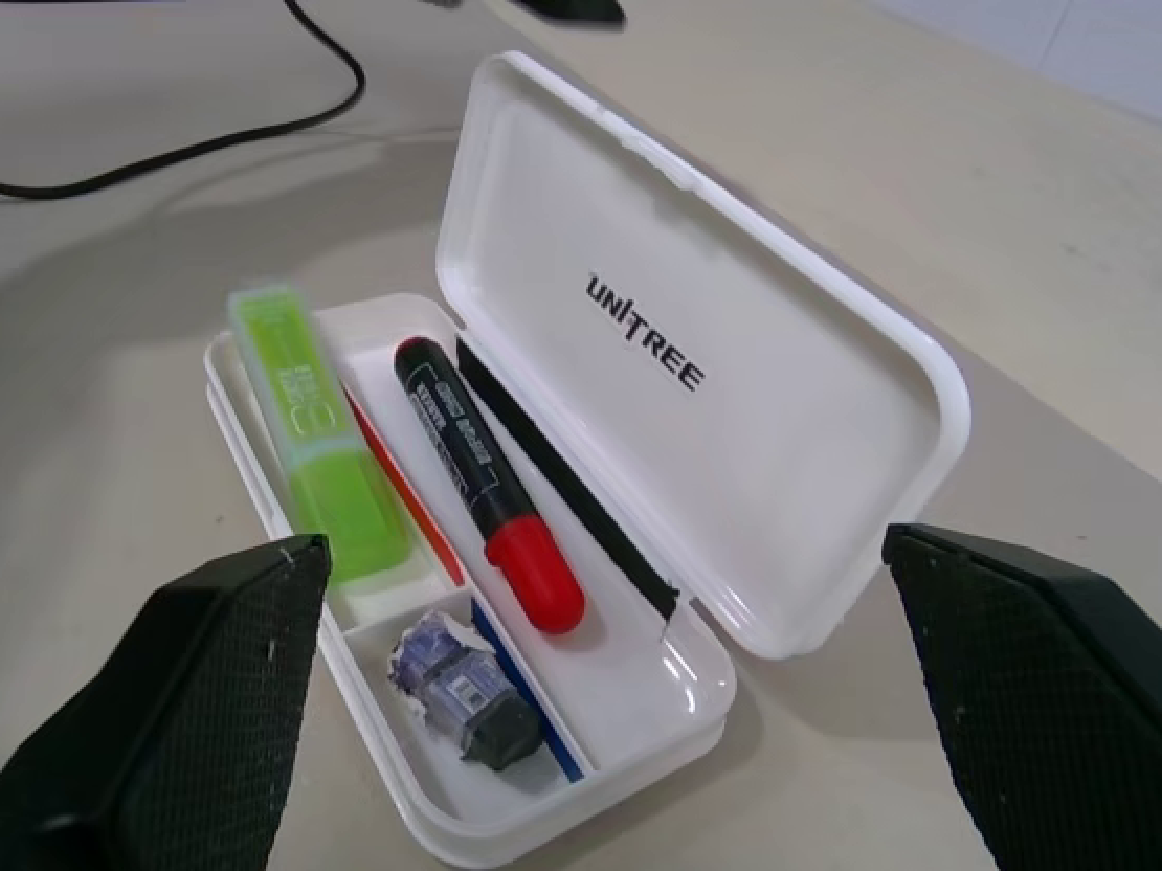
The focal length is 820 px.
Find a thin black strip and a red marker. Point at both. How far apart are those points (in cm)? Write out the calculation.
Thin black strip: at (618, 545), depth ≈ 24.6 cm
Red marker: at (520, 543), depth ≈ 23.0 cm
Offset across the image ≈ 2.9 cm
Depth offset = 24.6 - 23.0 = 1.6 cm
Total distance = sqrt(offset across the image^2 + depth offset^2) = sqrt(2.9^2 + 1.6^2) = 3.3 cm
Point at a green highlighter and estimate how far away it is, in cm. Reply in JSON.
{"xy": [342, 497], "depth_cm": 23.8}
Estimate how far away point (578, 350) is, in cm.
27.1
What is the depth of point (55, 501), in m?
0.258
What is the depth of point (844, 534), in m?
0.199
